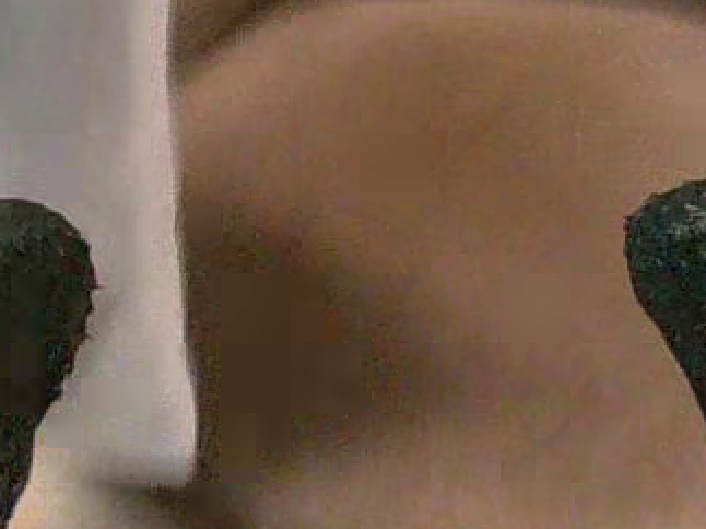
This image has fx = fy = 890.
Question: Looking at this photo, would you say point x=394, y=409 is nearer to the camera than point x=16, y=464?
Answer: no

Question: Need depth of point x=573, y=412 from the camera. Give it in inches. Leave out the unit.
Answer: 19.4

Question: What's the distance between point x=495, y=453 and point x=575, y=482 (inches)? Leave out the unit.
Answer: 1.7

